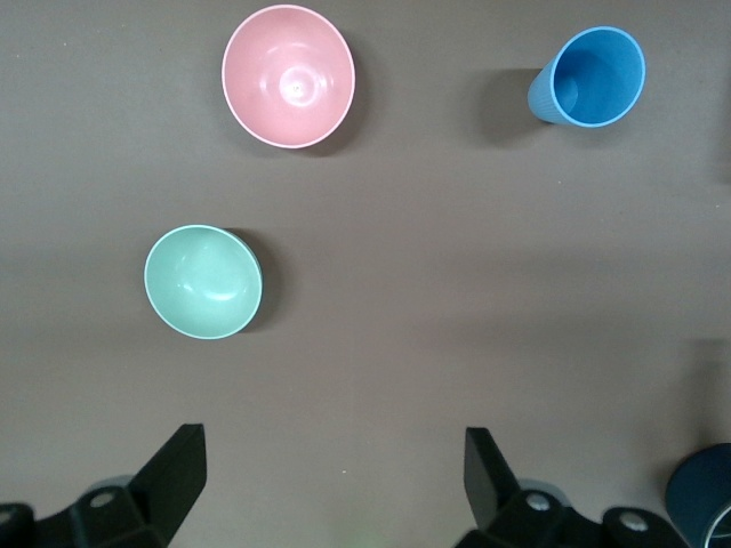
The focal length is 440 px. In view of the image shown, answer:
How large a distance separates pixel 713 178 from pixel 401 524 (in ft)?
1.965

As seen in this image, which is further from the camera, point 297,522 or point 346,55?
point 297,522

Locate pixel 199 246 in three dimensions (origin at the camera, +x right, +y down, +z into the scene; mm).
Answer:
(-201, -36, 525)

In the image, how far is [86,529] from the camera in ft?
0.313

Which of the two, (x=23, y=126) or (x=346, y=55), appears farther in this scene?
(x=23, y=126)

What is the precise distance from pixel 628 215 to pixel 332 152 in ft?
1.163

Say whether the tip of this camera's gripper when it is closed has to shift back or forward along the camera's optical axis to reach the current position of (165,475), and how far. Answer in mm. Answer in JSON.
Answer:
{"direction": "back", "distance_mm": 44}

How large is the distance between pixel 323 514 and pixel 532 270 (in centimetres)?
44.9

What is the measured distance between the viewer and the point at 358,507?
24.66 inches

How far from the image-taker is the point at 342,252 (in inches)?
21.21

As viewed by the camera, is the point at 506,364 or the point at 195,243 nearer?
the point at 195,243

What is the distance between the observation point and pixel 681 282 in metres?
0.534

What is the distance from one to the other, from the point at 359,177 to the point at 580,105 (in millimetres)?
254

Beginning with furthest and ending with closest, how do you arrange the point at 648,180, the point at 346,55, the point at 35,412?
the point at 35,412
the point at 648,180
the point at 346,55

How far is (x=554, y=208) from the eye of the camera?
0.517 metres

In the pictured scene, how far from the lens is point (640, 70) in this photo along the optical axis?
388mm

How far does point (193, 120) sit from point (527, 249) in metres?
0.420

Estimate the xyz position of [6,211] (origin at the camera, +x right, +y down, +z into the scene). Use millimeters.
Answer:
(-447, -79, 540)

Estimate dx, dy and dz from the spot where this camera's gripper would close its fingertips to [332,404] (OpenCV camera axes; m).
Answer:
(-0.036, 0.112, 0.425)

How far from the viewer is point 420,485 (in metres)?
0.614

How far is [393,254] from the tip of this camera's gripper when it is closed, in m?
0.385

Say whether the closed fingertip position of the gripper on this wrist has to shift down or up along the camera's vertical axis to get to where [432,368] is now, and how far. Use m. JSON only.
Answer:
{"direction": "down", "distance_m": 0.059}

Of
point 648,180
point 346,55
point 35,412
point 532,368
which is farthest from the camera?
point 35,412

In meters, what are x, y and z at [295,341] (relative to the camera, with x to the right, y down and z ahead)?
(-0.094, 0.085, 0.569)

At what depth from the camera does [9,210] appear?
0.539 m

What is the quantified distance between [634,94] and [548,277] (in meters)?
0.221

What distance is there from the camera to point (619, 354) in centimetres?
55.8
